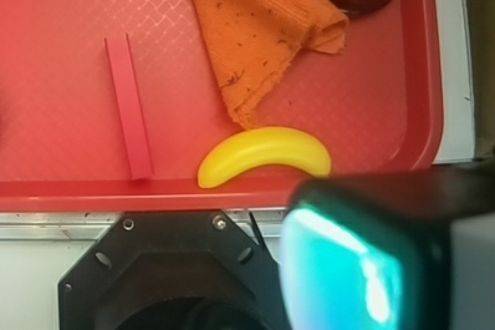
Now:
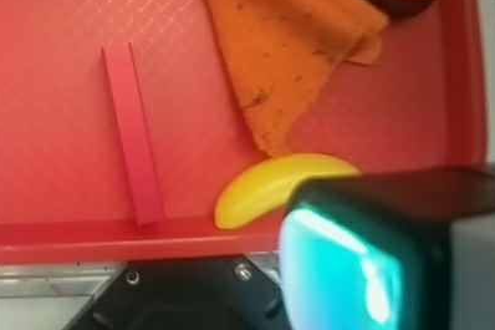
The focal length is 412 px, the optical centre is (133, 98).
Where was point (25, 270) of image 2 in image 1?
[44, 217]
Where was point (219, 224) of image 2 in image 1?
[201, 184]
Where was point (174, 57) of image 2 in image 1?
[166, 47]
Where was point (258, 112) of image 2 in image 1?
[231, 91]
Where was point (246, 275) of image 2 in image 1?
[222, 225]
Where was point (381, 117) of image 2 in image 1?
[345, 99]
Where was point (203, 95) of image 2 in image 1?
[190, 78]
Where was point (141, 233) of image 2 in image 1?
[136, 190]
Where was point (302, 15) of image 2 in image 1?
[265, 11]
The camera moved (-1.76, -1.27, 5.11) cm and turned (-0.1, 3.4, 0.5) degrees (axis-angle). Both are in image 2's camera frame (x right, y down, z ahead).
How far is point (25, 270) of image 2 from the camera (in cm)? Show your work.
Match in image 1: (44, 217)
Lens distortion: small
With the camera's turn undone = (44, 217) rotated by (0.1, -3.4, -0.5) degrees = (19, 219)
Parallax in y = 219 - 270 = -51 px
Pixels from centre = 219 - 98 = 121 px
Depth = (focal length * move down - pixels from centre * move ahead) / parallax = (412 * (-1.27) - 121 * 5.11) / (-51) = (-523.24 - 618.31) / (-51) = -1141.55 / (-51) = 22.4 cm
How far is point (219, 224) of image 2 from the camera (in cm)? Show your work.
Match in image 1: (201, 184)
Lens distortion: small
With the camera's turn undone = (201, 184) rotated by (0.1, -3.4, -0.5) degrees = (177, 182)
Parallax in x = 177 - 219 = -42 px
Pixels from centre = 177 - 133 = 44 px
Depth = (focal length * move right - pixels from centre * move ahead) / parallax = (412 * (-1.76) - 44 * 5.11) / (-42) = (-725.12 - 224.84) / (-42) = -949.96 / (-42) = 22.6 cm
